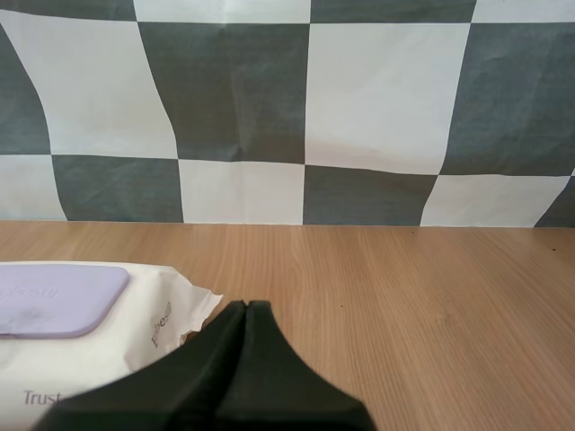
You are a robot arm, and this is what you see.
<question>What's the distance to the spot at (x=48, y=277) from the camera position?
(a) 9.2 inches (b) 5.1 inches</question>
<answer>a</answer>
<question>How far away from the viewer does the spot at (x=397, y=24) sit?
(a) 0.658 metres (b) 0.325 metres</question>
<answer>b</answer>
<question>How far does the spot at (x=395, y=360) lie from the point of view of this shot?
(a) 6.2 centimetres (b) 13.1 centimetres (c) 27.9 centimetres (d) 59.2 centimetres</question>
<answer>c</answer>
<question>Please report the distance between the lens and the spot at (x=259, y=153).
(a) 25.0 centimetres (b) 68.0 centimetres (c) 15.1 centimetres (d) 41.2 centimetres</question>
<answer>d</answer>
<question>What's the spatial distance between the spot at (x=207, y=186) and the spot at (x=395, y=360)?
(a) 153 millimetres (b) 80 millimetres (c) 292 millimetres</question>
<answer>c</answer>
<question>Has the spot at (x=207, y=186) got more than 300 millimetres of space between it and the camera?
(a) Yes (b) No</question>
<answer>a</answer>
